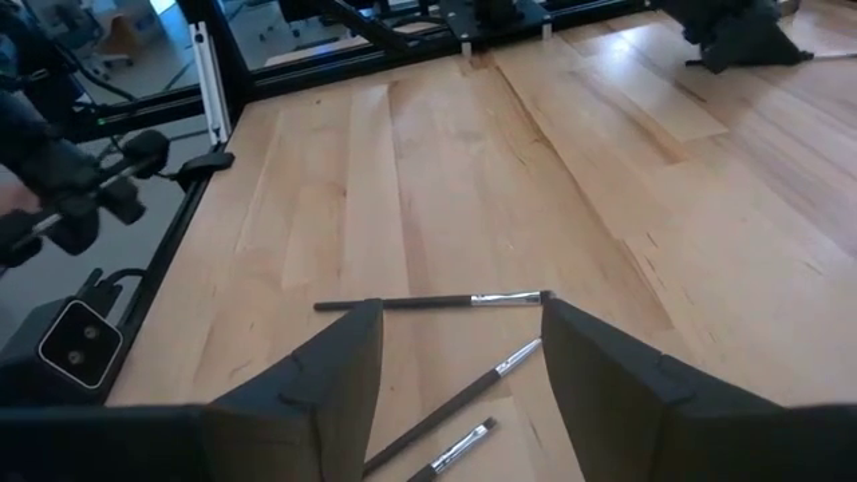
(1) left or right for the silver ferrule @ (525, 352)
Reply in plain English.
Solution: To center on the silver ferrule @ (525, 352), the arm must translate right.
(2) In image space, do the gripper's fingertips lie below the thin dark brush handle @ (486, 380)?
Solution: No.
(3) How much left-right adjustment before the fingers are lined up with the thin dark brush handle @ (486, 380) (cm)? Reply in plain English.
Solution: The lateral offset of the thin dark brush handle @ (486, 380) from the gripper fingertips is 2.1 cm right.
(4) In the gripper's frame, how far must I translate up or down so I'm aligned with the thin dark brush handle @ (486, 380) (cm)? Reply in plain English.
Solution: The up/down move of the end effector in its own frame that lines it up with the thin dark brush handle @ (486, 380) is 9.0 cm down.
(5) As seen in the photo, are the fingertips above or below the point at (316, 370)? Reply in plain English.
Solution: The fingertips appear above the point at (316, 370) in the photo.
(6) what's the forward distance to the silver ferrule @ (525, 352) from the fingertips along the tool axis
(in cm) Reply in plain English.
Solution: The along-axis distance from the fingertips to the silver ferrule @ (525, 352) works out to 10.3 cm.
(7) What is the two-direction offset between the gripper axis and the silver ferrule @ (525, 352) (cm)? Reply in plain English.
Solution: To line the gripper up with the silver ferrule @ (525, 352) in its own frame, it should move 4.3 cm right and 8.1 cm down.
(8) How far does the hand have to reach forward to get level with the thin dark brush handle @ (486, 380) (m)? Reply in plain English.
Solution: Along the gripper's pointing direction, the thin dark brush handle @ (486, 380) lies ahead of the fingertips by 0.090 m.
